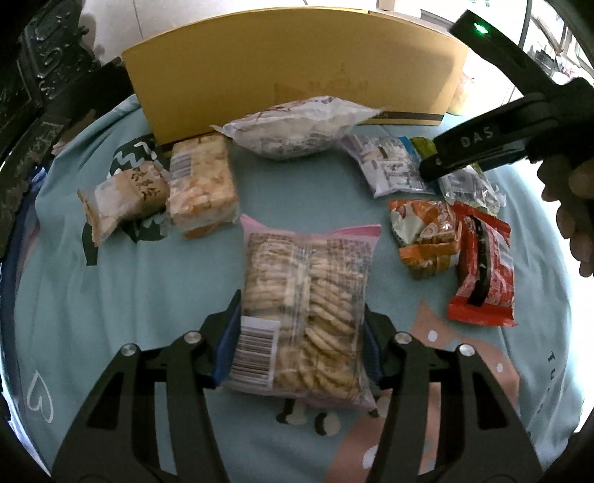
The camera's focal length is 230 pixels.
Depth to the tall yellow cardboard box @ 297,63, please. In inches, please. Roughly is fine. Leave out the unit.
5
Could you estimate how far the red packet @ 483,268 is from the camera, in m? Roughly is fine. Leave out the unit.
0.10
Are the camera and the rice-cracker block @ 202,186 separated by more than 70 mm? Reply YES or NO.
YES
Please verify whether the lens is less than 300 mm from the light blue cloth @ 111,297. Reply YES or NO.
YES
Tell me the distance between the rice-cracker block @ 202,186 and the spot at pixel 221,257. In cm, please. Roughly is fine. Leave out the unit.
5
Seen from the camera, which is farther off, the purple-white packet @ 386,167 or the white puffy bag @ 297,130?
purple-white packet
